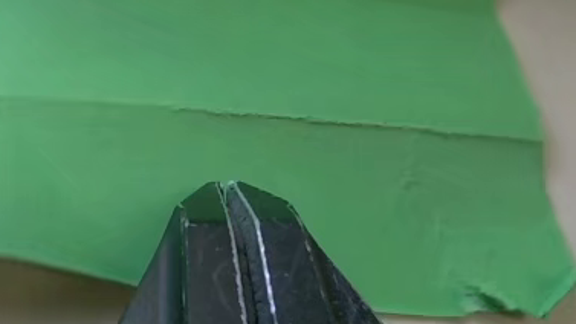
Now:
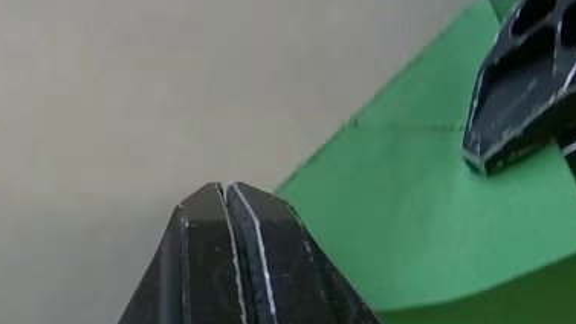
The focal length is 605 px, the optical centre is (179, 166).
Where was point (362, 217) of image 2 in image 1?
out of view
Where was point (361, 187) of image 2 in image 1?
out of view
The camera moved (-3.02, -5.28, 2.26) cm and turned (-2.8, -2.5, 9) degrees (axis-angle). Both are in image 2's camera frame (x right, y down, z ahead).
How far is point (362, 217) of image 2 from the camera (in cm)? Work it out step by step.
Match in image 1: out of view, so can't triangulate
Depth ≈ 10.3 cm
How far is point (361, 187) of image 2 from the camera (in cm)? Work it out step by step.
Match in image 1: out of view, so can't triangulate
Depth ≈ 10.6 cm
